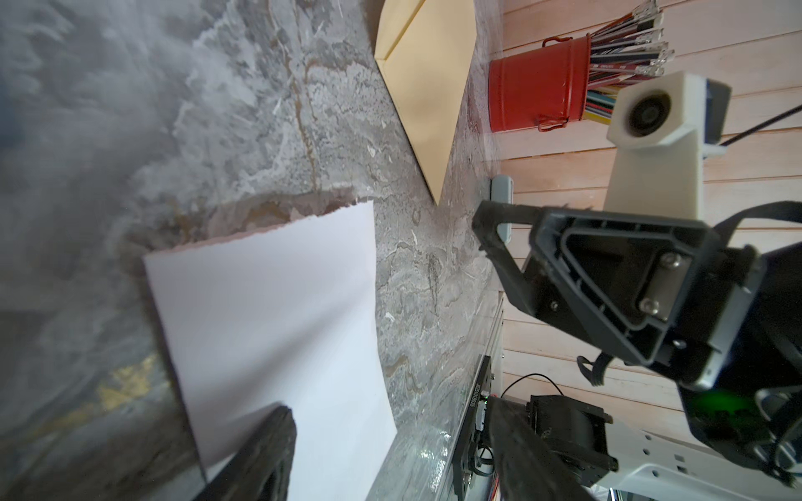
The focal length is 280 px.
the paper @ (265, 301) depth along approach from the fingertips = 1.0 centimetres
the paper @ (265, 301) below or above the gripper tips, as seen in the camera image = above
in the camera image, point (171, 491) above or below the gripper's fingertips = below
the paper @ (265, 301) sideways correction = left: 4.0 centimetres
